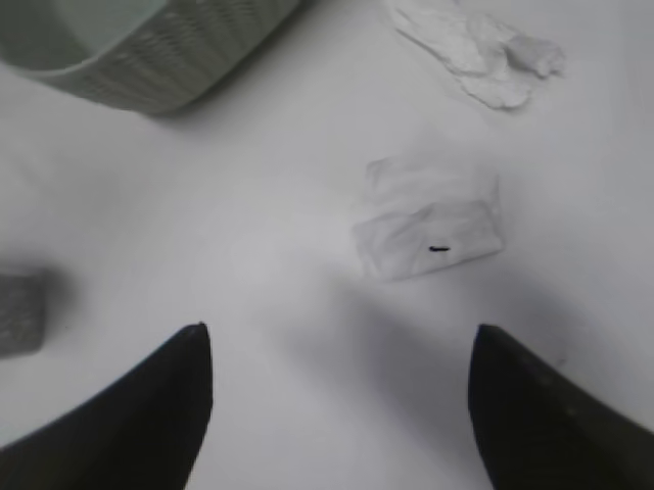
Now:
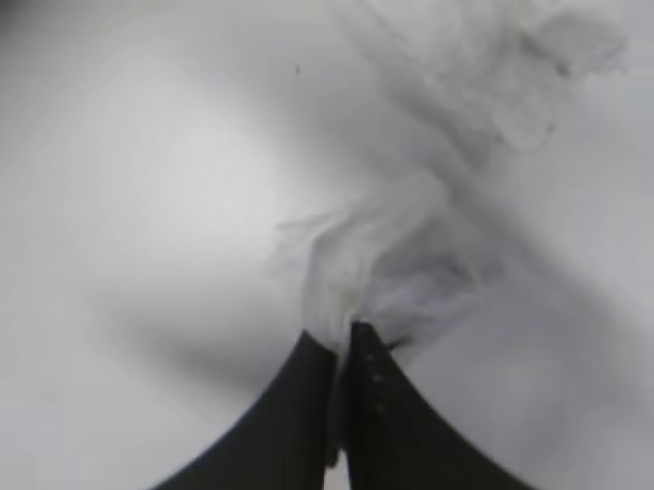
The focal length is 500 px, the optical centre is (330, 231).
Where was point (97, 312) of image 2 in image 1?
[263, 215]
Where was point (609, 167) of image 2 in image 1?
[579, 120]
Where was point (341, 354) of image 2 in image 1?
on the gripper
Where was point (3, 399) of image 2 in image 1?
[204, 270]
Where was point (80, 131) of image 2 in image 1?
[260, 110]
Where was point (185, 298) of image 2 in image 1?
[314, 207]
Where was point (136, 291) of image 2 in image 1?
[286, 202]
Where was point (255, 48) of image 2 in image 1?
[357, 61]
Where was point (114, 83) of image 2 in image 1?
[280, 84]
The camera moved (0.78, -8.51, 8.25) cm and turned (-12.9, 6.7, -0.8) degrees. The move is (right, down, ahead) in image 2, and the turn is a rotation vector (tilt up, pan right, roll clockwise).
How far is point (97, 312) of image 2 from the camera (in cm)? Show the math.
Same point in image 1: (263, 215)
Lens distortion: small
Corrected for the turn = (263, 215) rotated by (12.9, -6.7, 0.8) degrees = (200, 96)
Parallax in y = 96 - 312 = -216 px
Pixels from centre = 96 - 231 = -135 px
Depth = (focal length · move down - pixels from centre · move ahead) / parallax = (500 · (-8.51) - (-135) · 8.25) / (-216) = (-4255 - (-1113.75)) / (-216) = -3141.25 / (-216) = 14.5 cm
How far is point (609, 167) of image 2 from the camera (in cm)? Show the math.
Same point in image 1: (579, 120)
Lens distortion: small
Corrected for the turn = (579, 120) rotated by (12.9, -6.7, 0.8) degrees = (528, 6)
Parallax in y = 6 - 167 = -161 px
Pixels from centre = 6 - 231 = -225 px
Depth = (focal length · move down - pixels from centre · move ahead) / parallax = (500 · (-8.51) - (-225) · 8.25) / (-161) = (-4255 - (-1856.25)) / (-161) = -2398.75 / (-161) = 14.9 cm
